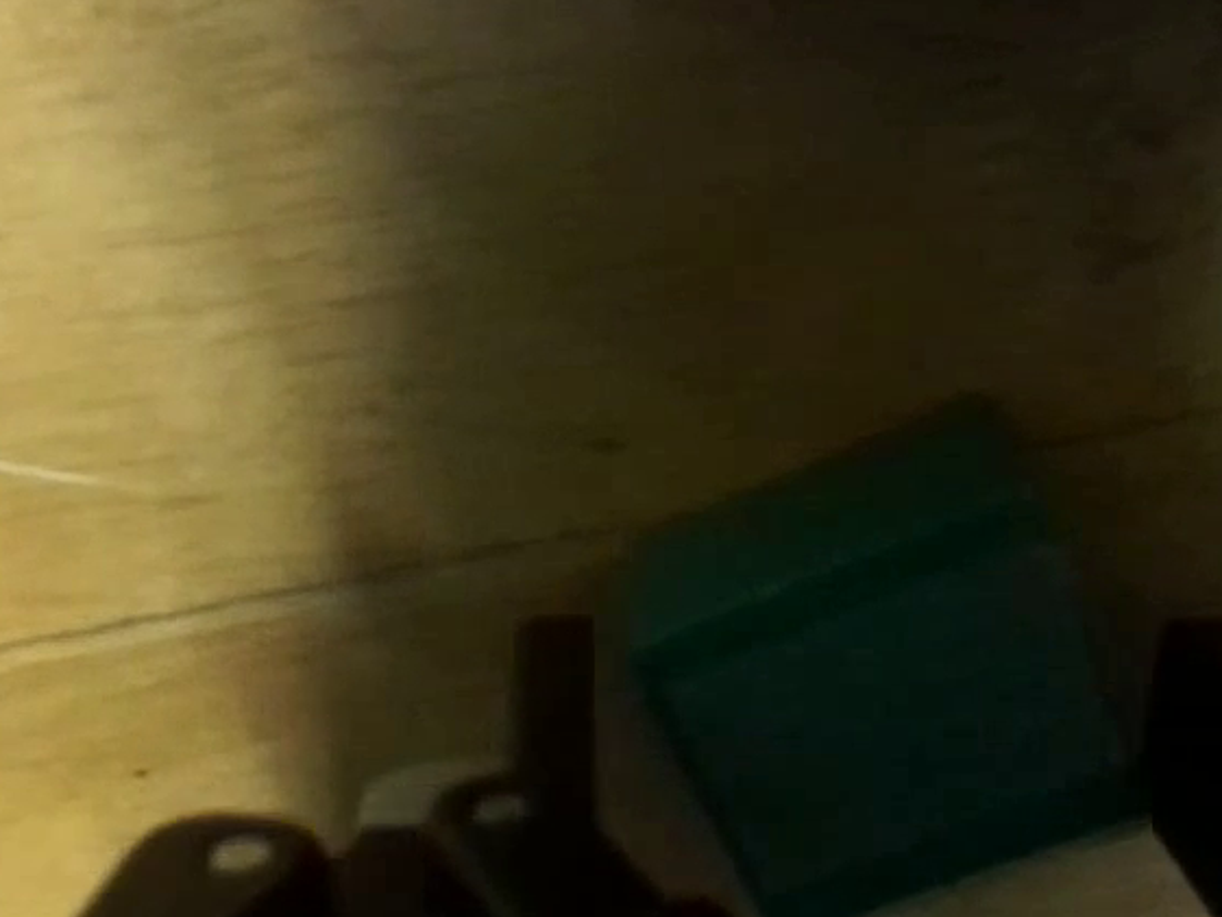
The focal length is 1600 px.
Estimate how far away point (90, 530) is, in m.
0.165
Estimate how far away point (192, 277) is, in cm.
15.3
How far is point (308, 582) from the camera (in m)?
0.166
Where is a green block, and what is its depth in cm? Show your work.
Location: (861, 639)
Edges: (681, 766), (1082, 595)
Apparent size = √((1082 - 681)² + (766 - 595)²) = 436 px
Actual size ≈ 3.9 cm
Depth = focal length × actual size / apparent size = 1600 × 3.9 / 436 = 14.3 cm
